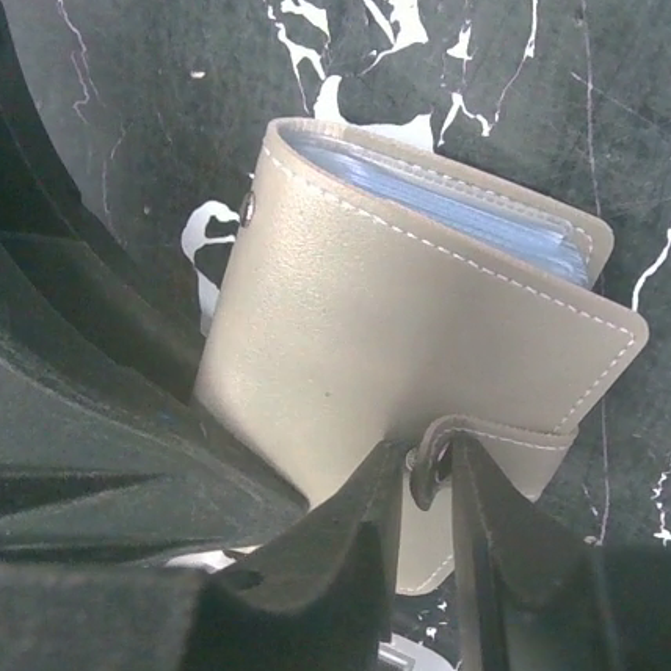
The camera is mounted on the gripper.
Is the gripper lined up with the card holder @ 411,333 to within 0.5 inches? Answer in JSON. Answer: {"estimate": false}
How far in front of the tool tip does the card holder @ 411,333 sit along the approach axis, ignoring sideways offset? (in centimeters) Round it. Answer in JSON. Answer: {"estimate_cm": 1}
